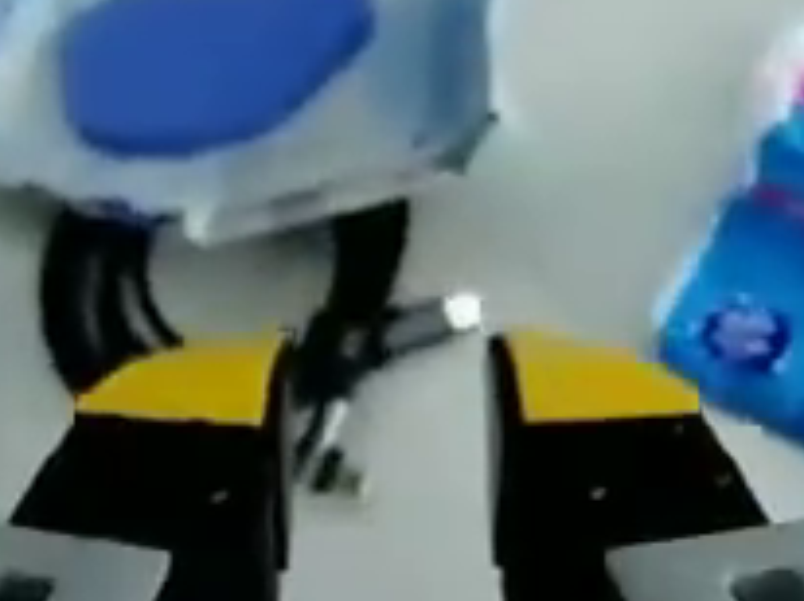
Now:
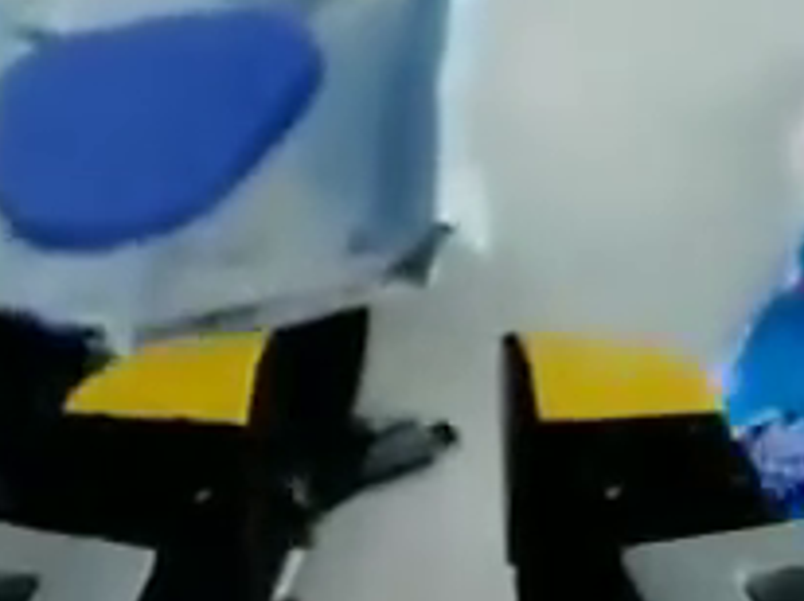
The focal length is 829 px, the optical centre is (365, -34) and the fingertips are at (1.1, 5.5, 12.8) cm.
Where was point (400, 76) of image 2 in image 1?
[444, 28]
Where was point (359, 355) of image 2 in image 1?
[400, 242]
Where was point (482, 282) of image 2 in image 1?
[501, 189]
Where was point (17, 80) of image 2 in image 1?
[91, 21]
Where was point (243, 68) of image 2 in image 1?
[301, 17]
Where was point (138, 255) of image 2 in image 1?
[213, 158]
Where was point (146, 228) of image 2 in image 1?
[220, 136]
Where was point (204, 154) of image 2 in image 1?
[270, 82]
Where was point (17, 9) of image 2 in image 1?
out of view
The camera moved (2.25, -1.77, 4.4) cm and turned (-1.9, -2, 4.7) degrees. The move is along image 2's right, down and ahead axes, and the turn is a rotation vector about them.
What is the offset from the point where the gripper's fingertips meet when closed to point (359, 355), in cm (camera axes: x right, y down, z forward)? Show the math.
In image 1: (400, 242)
Lens distortion: too large to triangulate
Depth ≈ 15.0 cm
Right of the camera ≈ -0.1 cm
Down from the camera ≈ 7.7 cm
From the fingertips = (right, down, depth) - fingertips = (-0.1, 7.7, 15.0) - (1.1, 5.5, 12.8) = (-1.2, 2.2, 2.2) cm
Would the fingertips close on that exact spot? no
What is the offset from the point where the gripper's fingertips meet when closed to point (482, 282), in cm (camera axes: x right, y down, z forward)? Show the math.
In image 1: (501, 189)
Lens distortion: large, but it has little effect on this depth
Corrected for the turn = (501, 189) rotated by (1.9, 2, -4.7) degrees = (546, 148)
Shift in y = 148 - 282 = -134 px
Pixels from centre = 148 - (-34) = 182 px
Depth = (focal length * move down - pixels from centre * move ahead) / shift = (829 * (-1.77) - 182 * 4.4) / (-134) = (-1467.33 - 800.8) / (-134) = -2268.13 / (-134) = 16.9 cm
Right of the camera ≈ 2.5 cm
Down from the camera ≈ 6.9 cm
From the fingertips = (right, down, depth) - fingertips = (2.5, 6.9, 16.9) - (1.1, 5.5, 12.8) = (1.4, 1.4, 4.1) cm
Would the fingertips close on that exact spot? no
